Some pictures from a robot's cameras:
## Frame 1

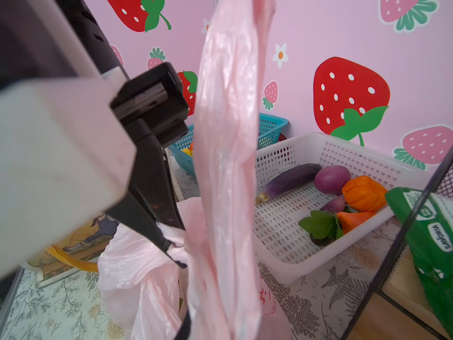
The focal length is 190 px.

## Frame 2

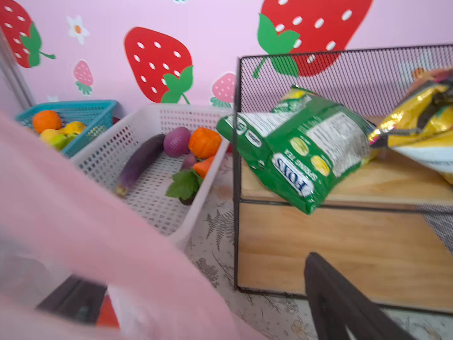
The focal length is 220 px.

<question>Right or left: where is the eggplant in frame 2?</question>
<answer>left</answer>
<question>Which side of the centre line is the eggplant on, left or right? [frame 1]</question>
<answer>right</answer>
